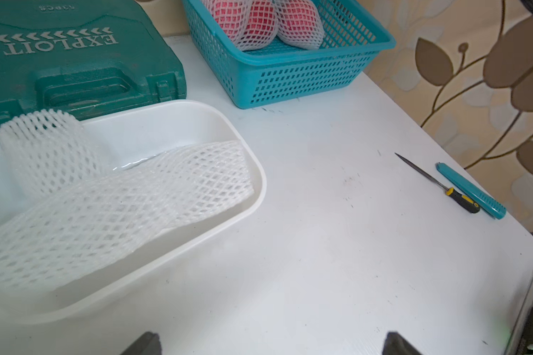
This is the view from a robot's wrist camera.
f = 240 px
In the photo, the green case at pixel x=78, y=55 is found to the left of the gripper.
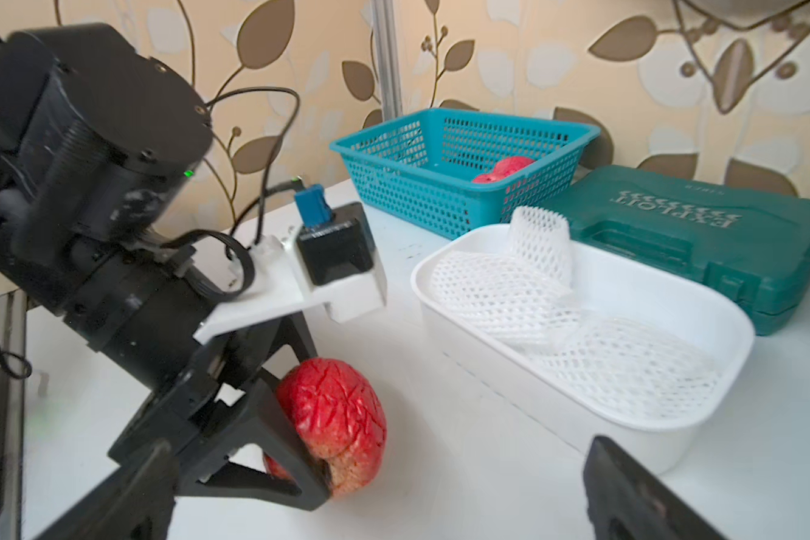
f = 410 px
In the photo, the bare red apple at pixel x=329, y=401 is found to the left of the gripper.
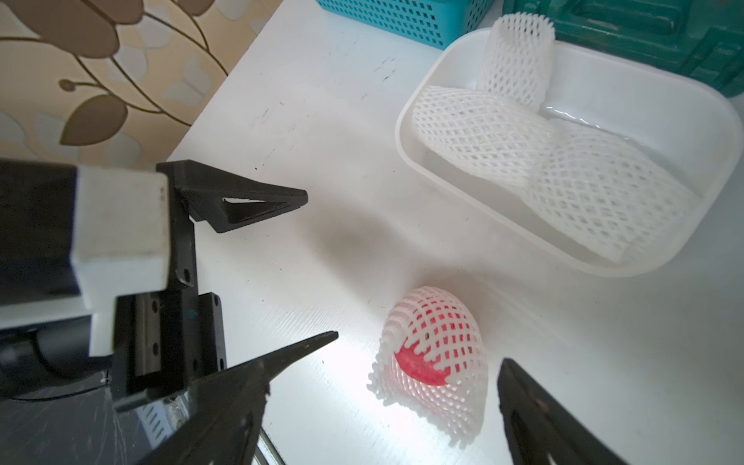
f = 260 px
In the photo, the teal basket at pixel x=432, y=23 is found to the right of the gripper.
